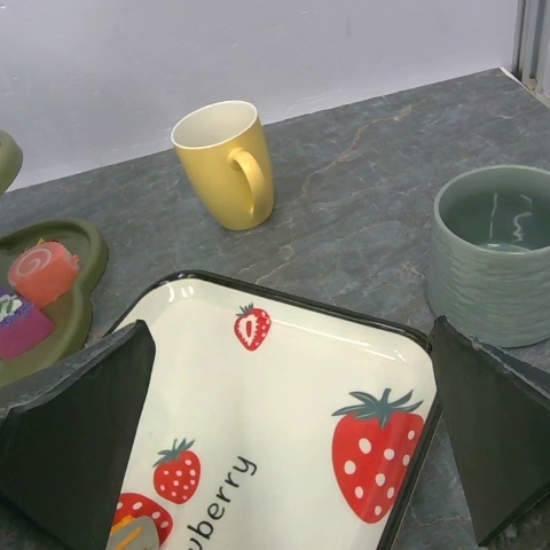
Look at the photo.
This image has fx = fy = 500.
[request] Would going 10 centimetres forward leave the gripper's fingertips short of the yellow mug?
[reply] yes
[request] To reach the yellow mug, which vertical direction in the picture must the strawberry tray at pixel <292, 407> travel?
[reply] up
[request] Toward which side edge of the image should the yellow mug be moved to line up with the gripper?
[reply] right
